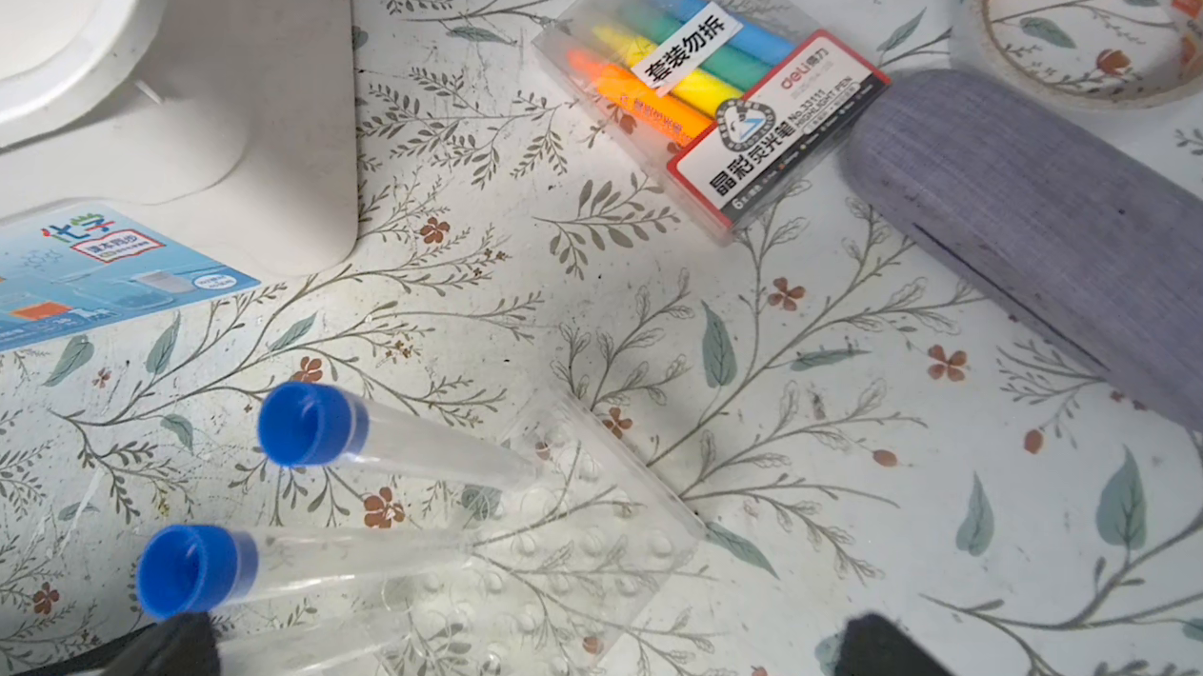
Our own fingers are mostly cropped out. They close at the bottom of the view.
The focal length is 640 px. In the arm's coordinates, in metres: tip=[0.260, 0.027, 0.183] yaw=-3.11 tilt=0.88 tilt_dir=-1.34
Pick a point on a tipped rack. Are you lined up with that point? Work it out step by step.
Tipped rack: at (536, 599)
Spot straight below the gripper: (627, 597)
Error right in the image: about -0.037 m
Error up in the image: about -0.001 m
Image right, in the arm's axes = (cos(yaw), sin(yaw)) = (cos(-3.11), sin(-3.11)) = (-1.000, -0.032)
Image up, in the arm's axes = (-sin(yaw), cos(yaw)) = (0.032, -1.000)
Move = error right * image right + error up * image up = -0.037 * (-1.000, -0.032) + (-0.001) * (0.032, -1.000) = (0.037, 0.002) m
Goal = tip + move = (0.260, 0.027) + (0.037, 0.002) = (0.297, 0.029) m
Distance to move = sqrt(0.037^2 + 0.002^2) = 0.037 m
Lined up (within 0.02 m)? 0.037 >= 0.02, so no
